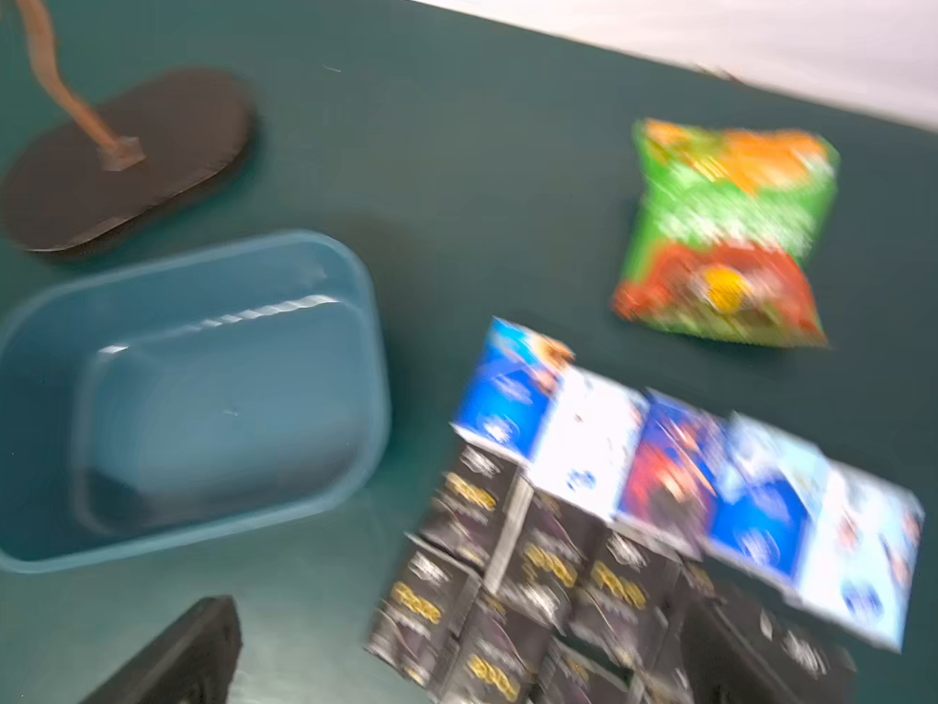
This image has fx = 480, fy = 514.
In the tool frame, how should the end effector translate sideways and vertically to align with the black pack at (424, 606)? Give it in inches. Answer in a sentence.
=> To center the black pack at (424, 606) on the tool axis, the gripper moves 0.5 inches left and 6.2 inches down.
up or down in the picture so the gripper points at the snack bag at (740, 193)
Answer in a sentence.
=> Aiming the end effector at the snack bag at (740, 193) requires, in the camera image, a move up.
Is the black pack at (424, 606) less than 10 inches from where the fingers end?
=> yes
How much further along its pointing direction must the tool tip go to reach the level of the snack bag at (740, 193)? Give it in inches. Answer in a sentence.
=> The gripper's remaining advance to be level with the snack bag at (740, 193) is 10.6 inches.
